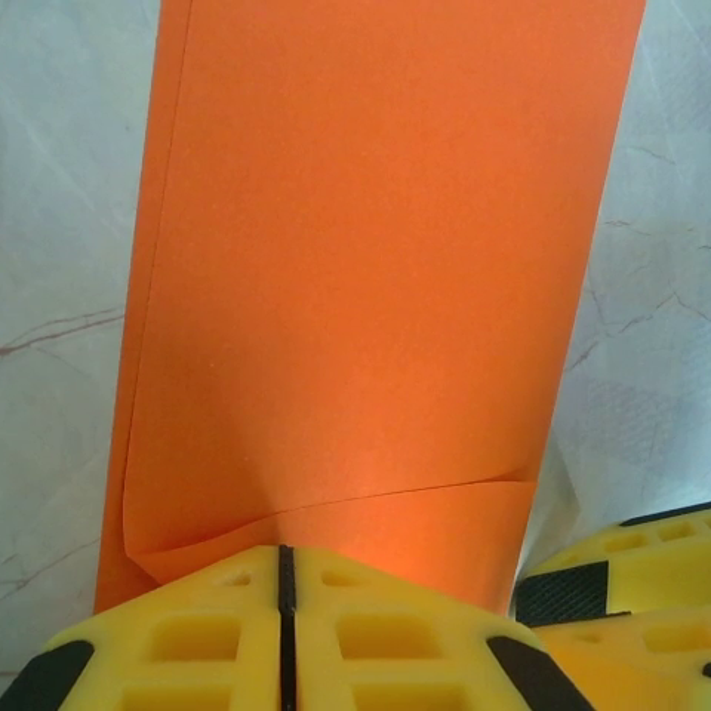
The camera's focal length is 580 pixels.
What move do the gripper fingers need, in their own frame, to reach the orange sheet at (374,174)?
Right by 1 in / up by 2 in / forward by 1 in
